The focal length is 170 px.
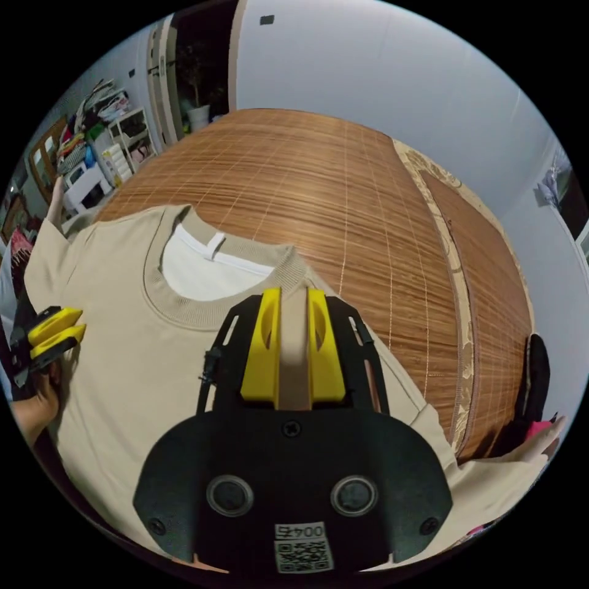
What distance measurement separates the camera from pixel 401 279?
0.218 meters

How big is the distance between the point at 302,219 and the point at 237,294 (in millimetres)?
150

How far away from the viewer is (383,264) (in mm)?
223

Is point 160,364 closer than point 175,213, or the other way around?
point 160,364

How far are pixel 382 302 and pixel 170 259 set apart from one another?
279 millimetres

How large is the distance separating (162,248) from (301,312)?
0.676 feet

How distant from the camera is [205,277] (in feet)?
0.609

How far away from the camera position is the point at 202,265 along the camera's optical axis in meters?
0.191

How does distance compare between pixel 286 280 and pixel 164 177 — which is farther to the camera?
pixel 164 177

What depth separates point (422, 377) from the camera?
0.169m

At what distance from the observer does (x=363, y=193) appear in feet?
0.951

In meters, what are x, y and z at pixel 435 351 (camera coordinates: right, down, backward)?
(0.191, 0.069, -0.183)

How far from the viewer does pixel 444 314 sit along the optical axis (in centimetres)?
20.6

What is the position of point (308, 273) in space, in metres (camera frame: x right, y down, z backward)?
(0.015, -0.030, -0.188)

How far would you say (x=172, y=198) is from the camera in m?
0.236

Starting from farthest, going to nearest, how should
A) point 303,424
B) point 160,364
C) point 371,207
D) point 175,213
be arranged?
point 371,207, point 175,213, point 160,364, point 303,424

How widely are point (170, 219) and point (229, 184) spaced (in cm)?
12.9

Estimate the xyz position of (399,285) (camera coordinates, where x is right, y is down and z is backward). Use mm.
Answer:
(145, -21, -214)

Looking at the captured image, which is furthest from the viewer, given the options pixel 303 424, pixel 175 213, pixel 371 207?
pixel 371 207

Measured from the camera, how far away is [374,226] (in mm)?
253

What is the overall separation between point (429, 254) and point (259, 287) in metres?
0.296

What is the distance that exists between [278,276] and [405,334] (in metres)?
0.170

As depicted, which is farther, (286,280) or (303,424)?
(286,280)
